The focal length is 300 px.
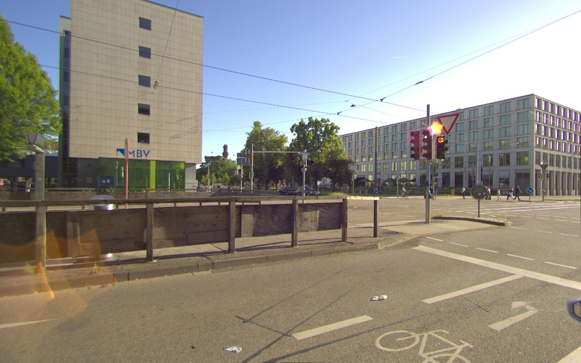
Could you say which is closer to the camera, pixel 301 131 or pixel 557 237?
pixel 557 237

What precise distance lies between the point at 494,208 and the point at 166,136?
3452 cm

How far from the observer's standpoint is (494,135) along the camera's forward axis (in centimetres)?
7634

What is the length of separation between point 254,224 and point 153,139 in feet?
114

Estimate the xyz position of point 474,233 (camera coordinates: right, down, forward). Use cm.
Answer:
(560, 146, 919)

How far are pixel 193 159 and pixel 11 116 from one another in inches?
697

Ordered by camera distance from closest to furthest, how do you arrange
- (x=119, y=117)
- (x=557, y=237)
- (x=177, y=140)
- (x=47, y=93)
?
(x=557, y=237) → (x=47, y=93) → (x=119, y=117) → (x=177, y=140)

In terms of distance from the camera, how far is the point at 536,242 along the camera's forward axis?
309 inches

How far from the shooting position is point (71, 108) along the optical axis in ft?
106

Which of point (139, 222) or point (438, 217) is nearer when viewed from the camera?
point (139, 222)

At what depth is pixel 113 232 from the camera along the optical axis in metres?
4.81

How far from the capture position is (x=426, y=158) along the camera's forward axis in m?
11.2

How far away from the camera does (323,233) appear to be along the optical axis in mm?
8175

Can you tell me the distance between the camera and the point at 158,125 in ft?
120

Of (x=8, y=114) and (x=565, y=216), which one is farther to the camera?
(x=8, y=114)

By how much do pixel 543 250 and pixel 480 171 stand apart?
278ft

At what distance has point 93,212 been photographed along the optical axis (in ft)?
15.4

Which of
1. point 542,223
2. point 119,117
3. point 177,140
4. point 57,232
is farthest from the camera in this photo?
point 177,140

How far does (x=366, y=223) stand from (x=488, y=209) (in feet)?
40.8

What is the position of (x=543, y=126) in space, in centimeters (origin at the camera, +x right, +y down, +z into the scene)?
(6182, -1361, 7360)

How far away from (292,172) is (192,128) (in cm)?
3659

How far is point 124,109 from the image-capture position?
34713mm

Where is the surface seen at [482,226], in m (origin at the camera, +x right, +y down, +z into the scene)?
(6.70, 1.44, 10.50)
